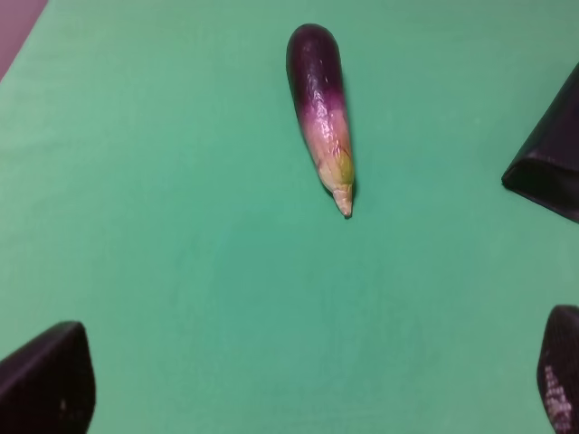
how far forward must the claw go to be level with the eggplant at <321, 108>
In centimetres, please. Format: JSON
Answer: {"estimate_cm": 30.8}
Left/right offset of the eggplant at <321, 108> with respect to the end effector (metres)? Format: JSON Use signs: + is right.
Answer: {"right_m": 0.019}
